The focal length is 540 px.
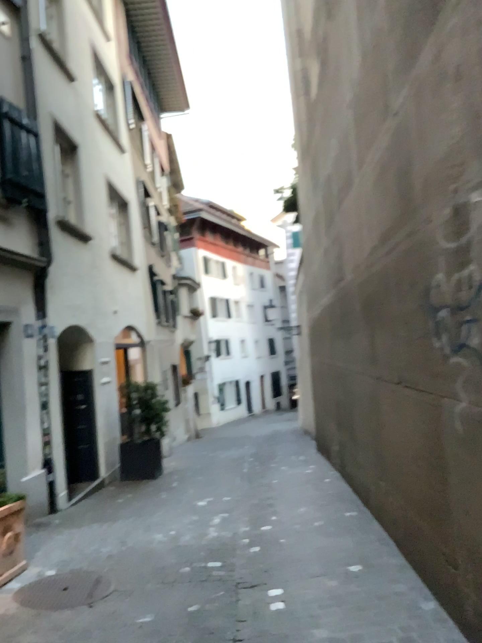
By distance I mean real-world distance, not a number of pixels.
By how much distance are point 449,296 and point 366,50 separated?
7.75 ft

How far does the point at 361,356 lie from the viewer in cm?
494

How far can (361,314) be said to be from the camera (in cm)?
480

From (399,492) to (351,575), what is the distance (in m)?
0.65

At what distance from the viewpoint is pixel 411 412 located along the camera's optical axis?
3340mm

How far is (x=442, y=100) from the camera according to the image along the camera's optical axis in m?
2.42

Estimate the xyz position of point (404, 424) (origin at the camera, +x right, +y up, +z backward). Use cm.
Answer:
(108, -72, -355)

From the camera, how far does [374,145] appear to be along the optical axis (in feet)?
12.9

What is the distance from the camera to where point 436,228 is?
258cm

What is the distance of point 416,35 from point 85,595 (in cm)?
398

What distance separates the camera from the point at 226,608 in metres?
3.31

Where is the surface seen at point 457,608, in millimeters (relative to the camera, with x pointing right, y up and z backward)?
(1096, -1481, -2723)

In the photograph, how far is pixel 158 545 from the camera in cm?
472

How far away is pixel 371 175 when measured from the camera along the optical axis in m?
4.06

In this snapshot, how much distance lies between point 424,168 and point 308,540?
10.4ft

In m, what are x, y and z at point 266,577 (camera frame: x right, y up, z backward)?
(0.18, -1.82, -3.74)
